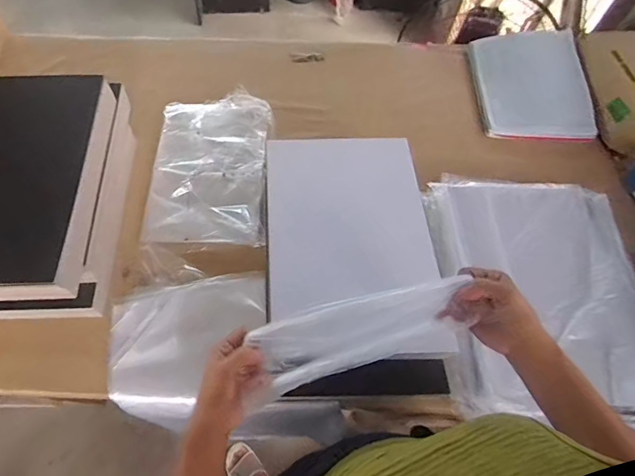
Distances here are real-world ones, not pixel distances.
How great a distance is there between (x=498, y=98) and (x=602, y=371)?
664 millimetres

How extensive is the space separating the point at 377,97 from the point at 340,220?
1.398ft

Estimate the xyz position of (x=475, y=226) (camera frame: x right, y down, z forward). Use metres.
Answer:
(0.286, -0.022, 0.786)

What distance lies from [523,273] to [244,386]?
0.552 meters

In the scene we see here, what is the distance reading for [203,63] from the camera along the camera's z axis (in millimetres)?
1101

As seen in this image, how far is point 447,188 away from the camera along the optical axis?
80.2 cm

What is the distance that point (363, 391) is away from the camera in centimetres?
64.1

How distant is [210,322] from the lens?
0.674 m

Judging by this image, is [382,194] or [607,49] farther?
[607,49]

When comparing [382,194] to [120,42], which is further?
[120,42]

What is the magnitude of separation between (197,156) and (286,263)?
0.287 metres

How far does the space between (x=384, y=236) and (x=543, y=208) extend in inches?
11.86

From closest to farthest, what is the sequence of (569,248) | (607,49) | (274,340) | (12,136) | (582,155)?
1. (274,340)
2. (12,136)
3. (569,248)
4. (582,155)
5. (607,49)

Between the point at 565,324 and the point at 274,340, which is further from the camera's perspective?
the point at 565,324

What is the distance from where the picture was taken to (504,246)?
78.1 cm

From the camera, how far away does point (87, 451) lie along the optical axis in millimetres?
1378

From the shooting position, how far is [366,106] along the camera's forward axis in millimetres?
1101

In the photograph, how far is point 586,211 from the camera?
32.83 inches

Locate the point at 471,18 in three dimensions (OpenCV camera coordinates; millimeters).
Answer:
(467, -675, 1309)

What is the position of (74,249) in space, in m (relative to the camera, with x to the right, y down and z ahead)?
(-0.352, 0.016, 0.560)

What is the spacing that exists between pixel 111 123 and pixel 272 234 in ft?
1.220

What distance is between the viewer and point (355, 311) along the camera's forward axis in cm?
48.9

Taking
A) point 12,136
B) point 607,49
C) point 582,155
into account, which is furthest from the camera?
point 607,49
